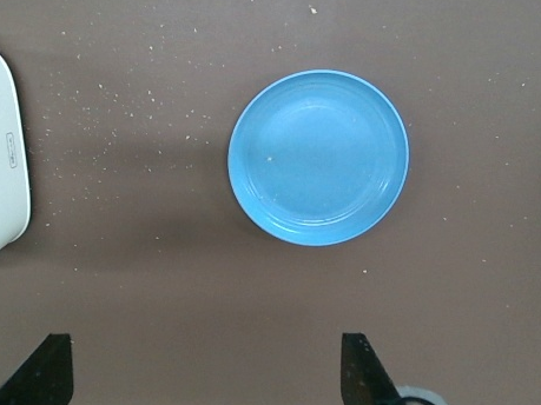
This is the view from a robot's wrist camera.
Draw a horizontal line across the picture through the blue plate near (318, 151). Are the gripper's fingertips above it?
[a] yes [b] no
[b] no

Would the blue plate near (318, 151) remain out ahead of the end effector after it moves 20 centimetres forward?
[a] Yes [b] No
[a] Yes

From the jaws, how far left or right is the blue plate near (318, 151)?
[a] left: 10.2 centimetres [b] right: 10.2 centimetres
[b] right: 10.2 centimetres

